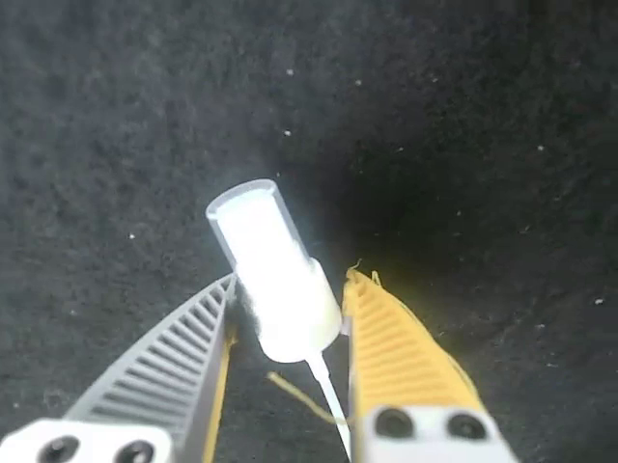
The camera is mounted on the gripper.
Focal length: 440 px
The range from the camera to the surface at (531, 224) is 11.5 centimetres.
The distance from the camera to the surface at (140, 65) comes out to 9.2 centimetres.
In the real scene, the surface at (225, 162) and the surface at (367, 74) are separated by 3.8 centimetres, point to point.
